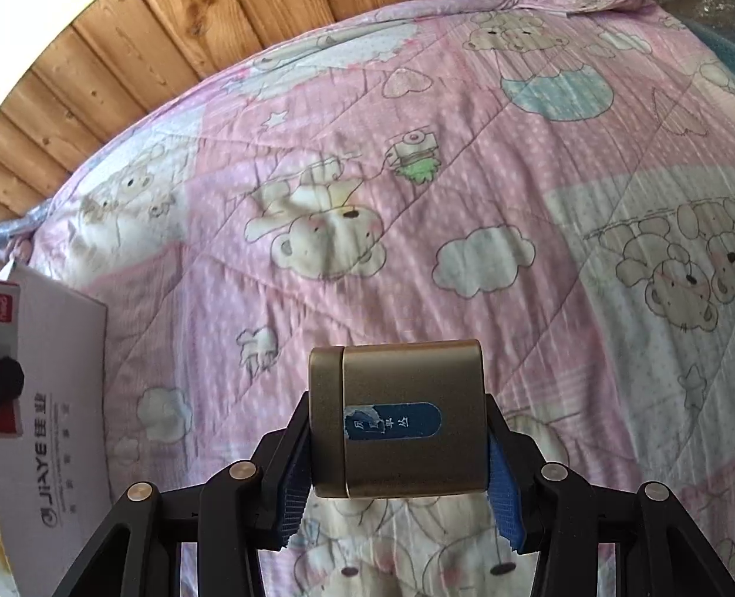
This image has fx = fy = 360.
Operator: nearer the camera? point (330, 328) or point (411, 432)
Robot: point (411, 432)
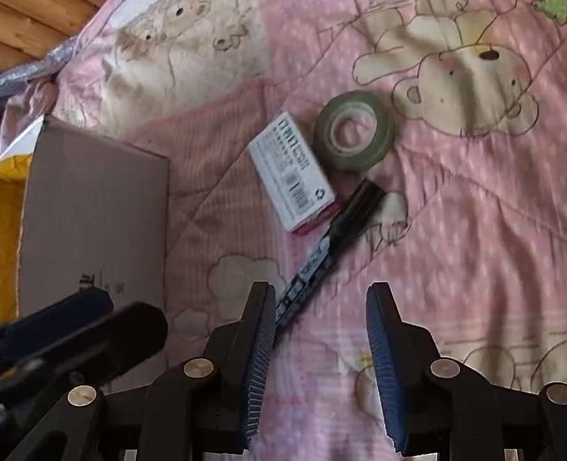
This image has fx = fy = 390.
Operator: nearer the camera? point (464, 87) or point (79, 171)
Robot: point (464, 87)
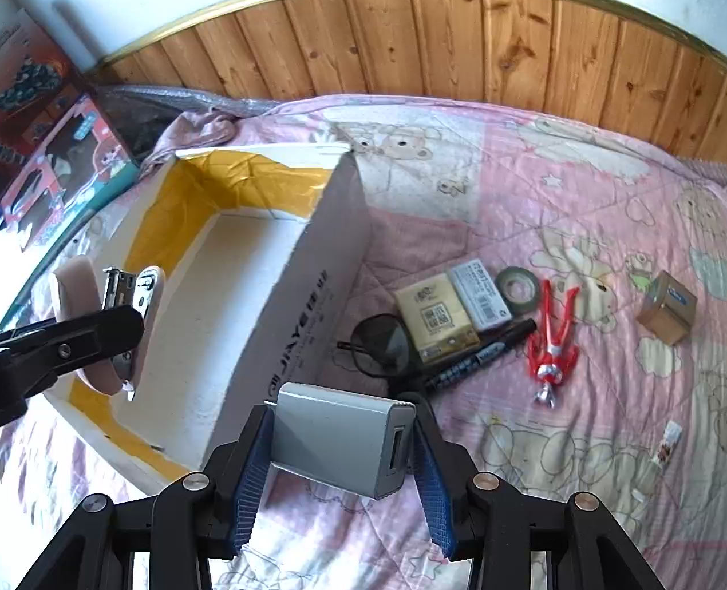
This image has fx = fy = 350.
Operator: nearer the camera? point (630, 351) or point (466, 207)
Robot: point (630, 351)
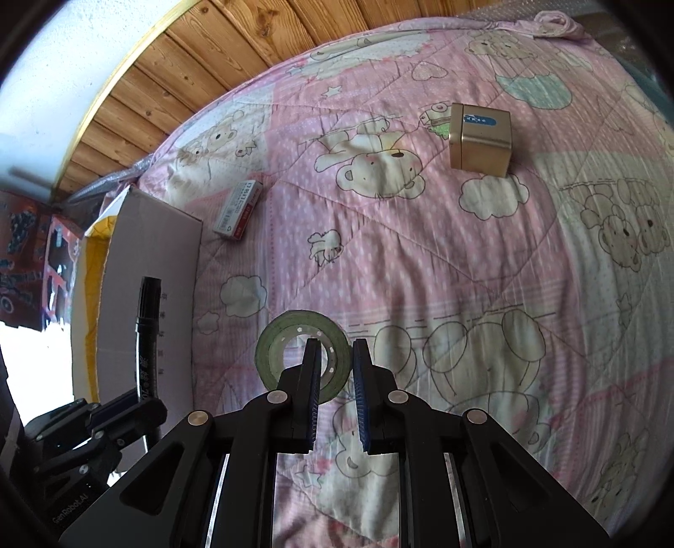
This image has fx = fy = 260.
Operator: nearer the camera? point (136, 400) or point (201, 423)
Robot: point (201, 423)
